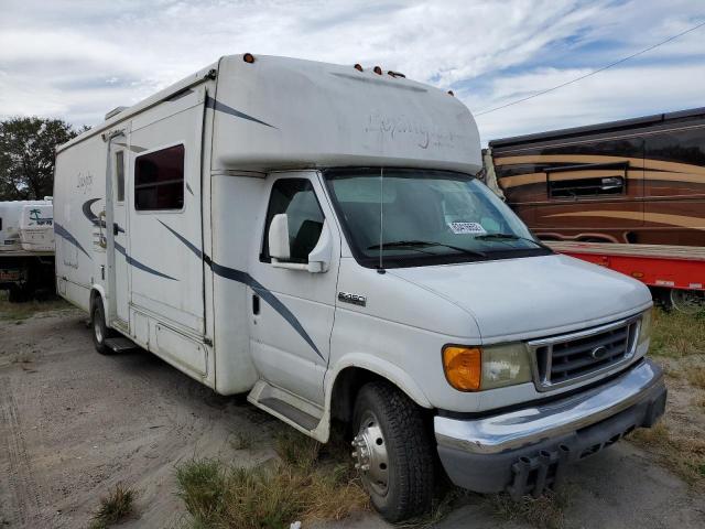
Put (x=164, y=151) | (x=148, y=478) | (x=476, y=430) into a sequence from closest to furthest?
(x=476, y=430) → (x=148, y=478) → (x=164, y=151)

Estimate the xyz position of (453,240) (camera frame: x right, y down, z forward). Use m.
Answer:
(0.66, -0.16, 3.85)

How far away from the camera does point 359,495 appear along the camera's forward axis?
365 cm

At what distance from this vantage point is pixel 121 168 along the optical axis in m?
6.72

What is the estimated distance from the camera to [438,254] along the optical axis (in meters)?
3.65

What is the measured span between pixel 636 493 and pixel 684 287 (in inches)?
200

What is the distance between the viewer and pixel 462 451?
2.88m

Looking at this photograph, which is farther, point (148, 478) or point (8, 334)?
point (8, 334)

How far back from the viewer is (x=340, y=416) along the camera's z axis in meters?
3.83

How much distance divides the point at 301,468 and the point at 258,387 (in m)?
0.85

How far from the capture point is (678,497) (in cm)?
364

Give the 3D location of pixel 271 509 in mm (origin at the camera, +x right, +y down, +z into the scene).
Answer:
(-473, 1433, 3416)

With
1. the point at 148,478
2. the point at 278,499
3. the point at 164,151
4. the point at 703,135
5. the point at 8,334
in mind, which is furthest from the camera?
the point at 8,334

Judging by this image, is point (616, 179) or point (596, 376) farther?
point (616, 179)

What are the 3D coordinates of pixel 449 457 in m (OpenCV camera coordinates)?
(0.49, 0.96, 2.91)

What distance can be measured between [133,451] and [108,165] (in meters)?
3.67

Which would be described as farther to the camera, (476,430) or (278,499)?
(278,499)

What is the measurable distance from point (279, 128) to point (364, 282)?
140cm

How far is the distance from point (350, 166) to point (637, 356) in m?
2.28

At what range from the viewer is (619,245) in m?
8.70

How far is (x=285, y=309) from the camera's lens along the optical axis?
4129 mm

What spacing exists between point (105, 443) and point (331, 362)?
233cm

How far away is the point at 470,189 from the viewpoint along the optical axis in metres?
4.60
